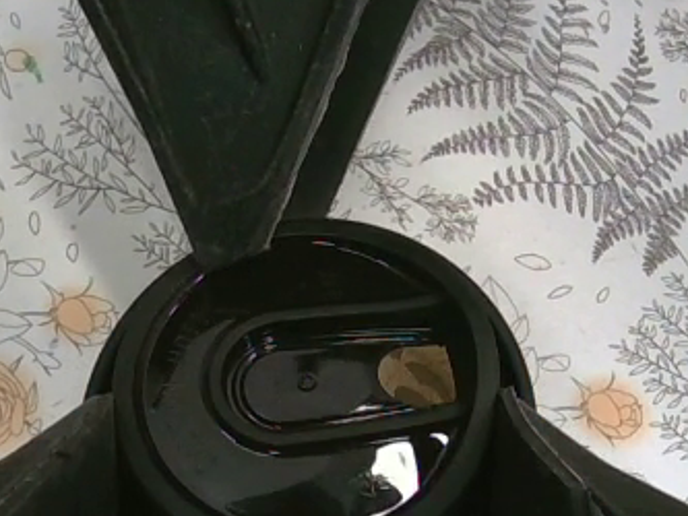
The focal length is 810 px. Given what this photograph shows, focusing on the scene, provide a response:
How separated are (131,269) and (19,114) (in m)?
0.06

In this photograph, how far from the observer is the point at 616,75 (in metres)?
0.30

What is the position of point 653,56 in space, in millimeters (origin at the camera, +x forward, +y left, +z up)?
(306, -114, 74)

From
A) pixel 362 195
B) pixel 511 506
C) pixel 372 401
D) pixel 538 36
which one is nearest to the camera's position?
pixel 511 506

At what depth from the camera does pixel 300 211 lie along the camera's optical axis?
22.2 centimetres

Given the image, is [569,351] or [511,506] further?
[569,351]

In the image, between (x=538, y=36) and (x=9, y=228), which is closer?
(x=9, y=228)

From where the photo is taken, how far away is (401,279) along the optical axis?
0.17 meters

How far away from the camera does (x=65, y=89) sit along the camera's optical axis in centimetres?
26.9

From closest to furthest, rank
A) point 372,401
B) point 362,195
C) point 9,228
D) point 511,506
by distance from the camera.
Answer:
point 511,506, point 372,401, point 9,228, point 362,195

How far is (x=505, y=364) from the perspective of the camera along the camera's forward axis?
0.518ft

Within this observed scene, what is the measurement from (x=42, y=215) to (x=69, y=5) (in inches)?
2.97

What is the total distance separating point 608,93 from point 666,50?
0.03 m

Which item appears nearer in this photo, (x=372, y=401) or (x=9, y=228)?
(x=372, y=401)

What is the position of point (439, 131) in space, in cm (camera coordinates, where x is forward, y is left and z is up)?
(28.5, -3.3, 4.3)

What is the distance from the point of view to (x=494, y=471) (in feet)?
0.46

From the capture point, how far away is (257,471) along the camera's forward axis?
0.442 feet

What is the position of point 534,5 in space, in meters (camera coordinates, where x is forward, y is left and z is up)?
(0.305, -0.069, 0.092)

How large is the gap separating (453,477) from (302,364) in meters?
0.04

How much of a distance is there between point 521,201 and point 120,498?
18.7 cm

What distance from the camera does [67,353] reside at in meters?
0.25

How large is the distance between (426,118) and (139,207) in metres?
0.10

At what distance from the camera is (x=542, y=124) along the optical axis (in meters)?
0.29
